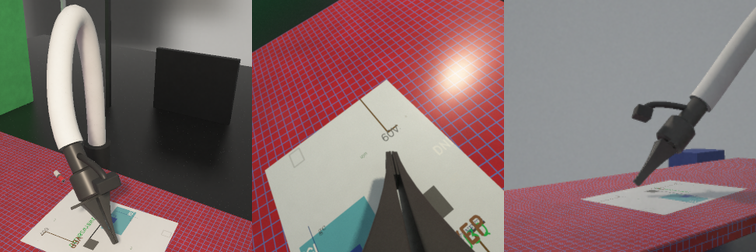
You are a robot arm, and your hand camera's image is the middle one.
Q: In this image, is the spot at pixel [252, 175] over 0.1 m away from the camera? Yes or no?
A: yes
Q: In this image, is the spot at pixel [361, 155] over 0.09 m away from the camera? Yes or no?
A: yes
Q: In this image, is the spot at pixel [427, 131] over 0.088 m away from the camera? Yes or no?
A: yes
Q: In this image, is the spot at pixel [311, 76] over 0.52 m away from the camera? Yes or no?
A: no
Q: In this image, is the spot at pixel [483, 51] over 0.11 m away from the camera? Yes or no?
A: yes
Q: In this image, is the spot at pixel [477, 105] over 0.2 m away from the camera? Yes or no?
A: no
